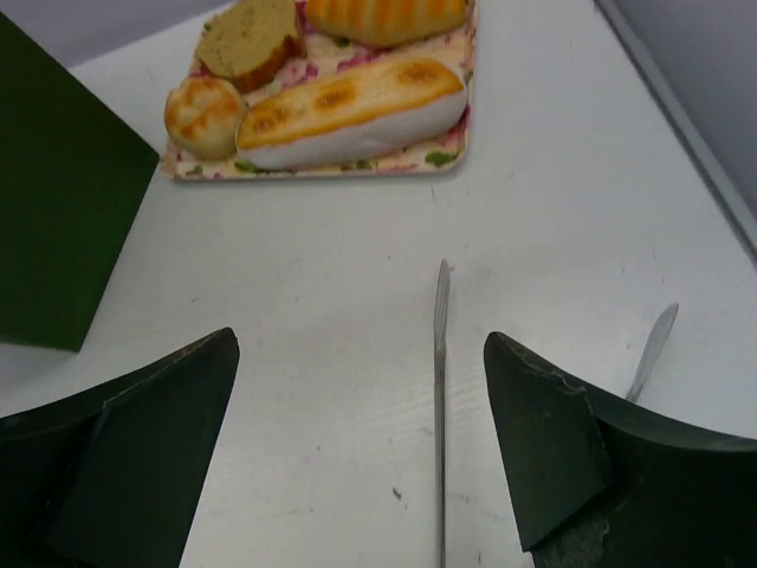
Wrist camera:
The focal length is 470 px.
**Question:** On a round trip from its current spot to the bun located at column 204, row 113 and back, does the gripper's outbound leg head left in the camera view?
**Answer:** yes

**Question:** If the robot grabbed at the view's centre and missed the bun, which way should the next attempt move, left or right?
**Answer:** left

